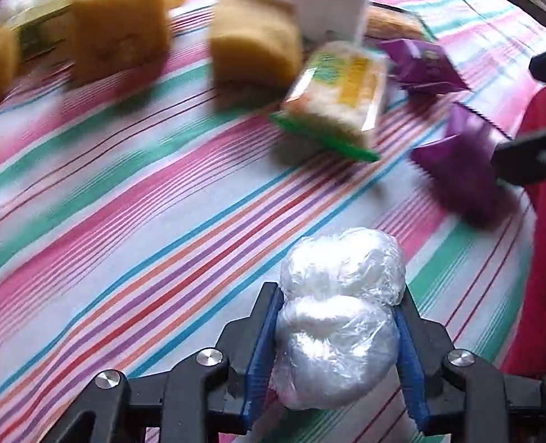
Question: Say whether the bed at pixel x=89, y=213 sits closer to the lens than point x=107, y=324 does. Yes or no?
Answer: no

Question: Camera distance of point x=340, y=172 in m?
Answer: 0.173 metres or so.

Question: camera to point x=543, y=19 distance pls
(Unit: m)
Answer: The depth is 1.549 metres.

